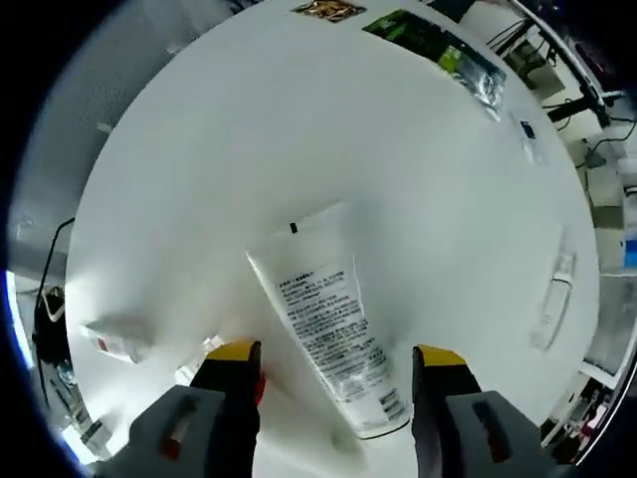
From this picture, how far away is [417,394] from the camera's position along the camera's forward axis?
0.244 ft

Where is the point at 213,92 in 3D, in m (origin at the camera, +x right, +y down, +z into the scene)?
(-0.090, -0.119, 0.106)

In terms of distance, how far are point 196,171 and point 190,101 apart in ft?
0.23

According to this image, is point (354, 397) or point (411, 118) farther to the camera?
point (411, 118)

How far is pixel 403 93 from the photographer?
118 millimetres

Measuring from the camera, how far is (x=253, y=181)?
0.373 feet

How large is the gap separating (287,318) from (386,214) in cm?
8.2

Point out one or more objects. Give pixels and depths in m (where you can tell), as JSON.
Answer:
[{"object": "white tube", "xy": [328, 317], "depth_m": 0.107}, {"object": "small bottle", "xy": [112, 342]}, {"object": "clear slim bottle", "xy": [554, 296]}, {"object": "table", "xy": [199, 149], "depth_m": 0.109}]

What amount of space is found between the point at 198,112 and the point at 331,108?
3.89 inches

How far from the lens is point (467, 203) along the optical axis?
0.13 metres

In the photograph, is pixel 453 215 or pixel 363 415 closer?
pixel 363 415

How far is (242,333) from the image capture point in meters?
0.12

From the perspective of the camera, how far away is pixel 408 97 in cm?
11.9

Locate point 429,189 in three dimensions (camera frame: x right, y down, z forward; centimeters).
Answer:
(6.3, -3.9, 12.3)

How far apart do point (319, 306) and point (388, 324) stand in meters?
0.05

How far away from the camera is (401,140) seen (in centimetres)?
12.0

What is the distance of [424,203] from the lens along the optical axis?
0.404 ft
